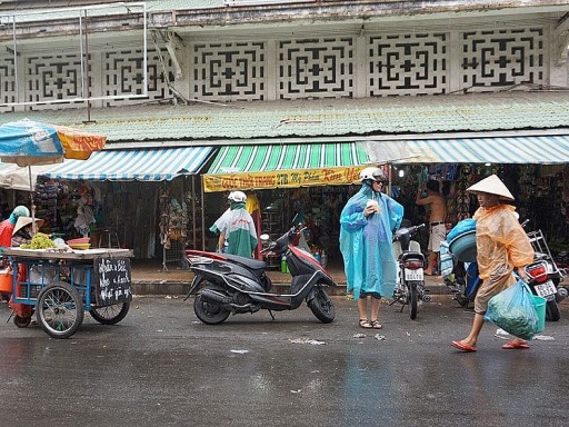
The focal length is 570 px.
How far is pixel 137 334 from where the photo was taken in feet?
21.0

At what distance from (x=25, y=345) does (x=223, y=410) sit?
10.0ft

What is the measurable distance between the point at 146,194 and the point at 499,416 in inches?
423

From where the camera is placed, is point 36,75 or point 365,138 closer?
point 365,138

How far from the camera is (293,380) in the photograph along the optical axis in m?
4.62

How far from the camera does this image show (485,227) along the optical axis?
17.8ft

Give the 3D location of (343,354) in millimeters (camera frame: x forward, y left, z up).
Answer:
(5426, -572, -1351)

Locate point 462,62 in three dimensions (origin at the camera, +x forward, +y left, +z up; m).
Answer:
(11.61, -3.68, 3.11)

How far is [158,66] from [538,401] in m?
10.6

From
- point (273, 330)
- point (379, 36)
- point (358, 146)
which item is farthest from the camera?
point (379, 36)

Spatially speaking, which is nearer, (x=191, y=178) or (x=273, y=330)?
(x=273, y=330)

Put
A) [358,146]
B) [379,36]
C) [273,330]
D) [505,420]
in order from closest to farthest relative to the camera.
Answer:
[505,420]
[273,330]
[358,146]
[379,36]

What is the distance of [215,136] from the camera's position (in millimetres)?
10433

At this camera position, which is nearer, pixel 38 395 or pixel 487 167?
pixel 38 395

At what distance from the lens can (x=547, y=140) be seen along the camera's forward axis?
957 centimetres

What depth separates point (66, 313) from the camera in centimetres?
638

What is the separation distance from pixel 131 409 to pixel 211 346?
1836 millimetres

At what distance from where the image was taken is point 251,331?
21.3 ft

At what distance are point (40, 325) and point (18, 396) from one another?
7.14ft

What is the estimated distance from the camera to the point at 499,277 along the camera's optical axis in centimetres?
534

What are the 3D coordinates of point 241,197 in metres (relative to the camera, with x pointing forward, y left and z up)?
(8.36, 0.63, 0.24)

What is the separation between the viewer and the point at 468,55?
11574 millimetres

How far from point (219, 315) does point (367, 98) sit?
6698mm
